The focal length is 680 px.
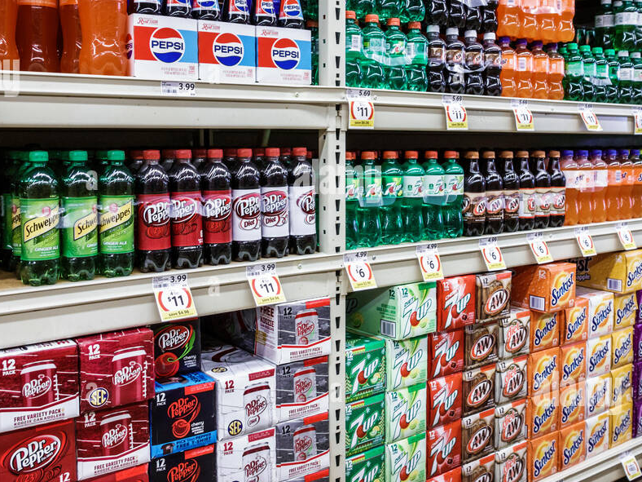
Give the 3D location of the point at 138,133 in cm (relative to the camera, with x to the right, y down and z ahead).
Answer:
(-65, -38, 243)

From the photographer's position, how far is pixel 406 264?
2.25 m

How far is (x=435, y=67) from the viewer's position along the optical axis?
234 cm

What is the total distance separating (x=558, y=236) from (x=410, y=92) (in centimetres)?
96

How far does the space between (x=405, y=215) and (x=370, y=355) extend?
1.80 ft

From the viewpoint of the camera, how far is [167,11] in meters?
1.75

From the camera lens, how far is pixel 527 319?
2563mm

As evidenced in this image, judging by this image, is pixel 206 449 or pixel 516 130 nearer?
pixel 206 449

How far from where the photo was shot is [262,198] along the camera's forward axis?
1.96 meters

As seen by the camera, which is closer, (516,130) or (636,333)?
(516,130)

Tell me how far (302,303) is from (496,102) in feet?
3.43

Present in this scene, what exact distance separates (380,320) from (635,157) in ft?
5.30

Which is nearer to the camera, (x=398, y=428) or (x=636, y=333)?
(x=398, y=428)

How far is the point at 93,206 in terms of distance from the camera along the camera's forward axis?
1.69m

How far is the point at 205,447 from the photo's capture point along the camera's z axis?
185 cm

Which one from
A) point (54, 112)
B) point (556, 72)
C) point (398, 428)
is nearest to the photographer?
point (54, 112)

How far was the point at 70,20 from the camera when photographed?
1.78 meters

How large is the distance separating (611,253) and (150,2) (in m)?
2.22

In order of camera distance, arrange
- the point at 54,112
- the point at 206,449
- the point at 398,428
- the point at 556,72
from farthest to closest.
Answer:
1. the point at 556,72
2. the point at 398,428
3. the point at 206,449
4. the point at 54,112

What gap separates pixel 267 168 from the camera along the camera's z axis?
200 centimetres

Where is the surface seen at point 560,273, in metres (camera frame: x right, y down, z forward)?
(0.92, 0.13, 2.61)

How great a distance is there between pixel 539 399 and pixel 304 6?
1.71 metres

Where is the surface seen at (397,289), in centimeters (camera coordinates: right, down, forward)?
(25, 15, 220)
